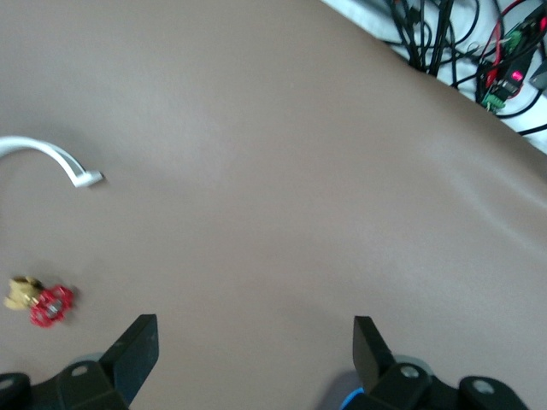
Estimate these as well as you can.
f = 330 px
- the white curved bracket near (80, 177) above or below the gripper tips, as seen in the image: above
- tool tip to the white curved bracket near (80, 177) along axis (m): 0.248
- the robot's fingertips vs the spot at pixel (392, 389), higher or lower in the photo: higher
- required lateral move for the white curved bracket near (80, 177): left
